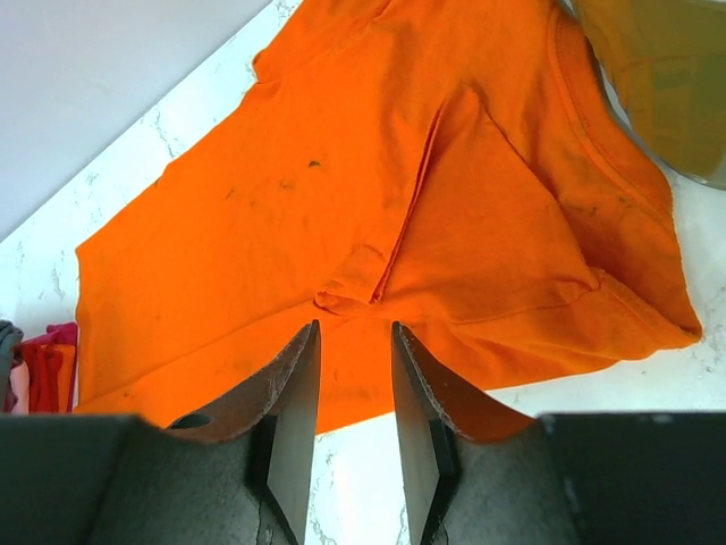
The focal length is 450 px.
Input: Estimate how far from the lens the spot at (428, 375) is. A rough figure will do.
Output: About 4 in.
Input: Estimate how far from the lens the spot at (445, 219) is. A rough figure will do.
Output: About 12 in.
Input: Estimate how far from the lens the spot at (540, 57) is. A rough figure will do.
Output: About 11 in.
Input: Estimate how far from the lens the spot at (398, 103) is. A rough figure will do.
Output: About 13 in.
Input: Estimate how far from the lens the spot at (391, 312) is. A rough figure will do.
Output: About 12 in.
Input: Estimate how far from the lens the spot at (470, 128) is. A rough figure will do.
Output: About 12 in.
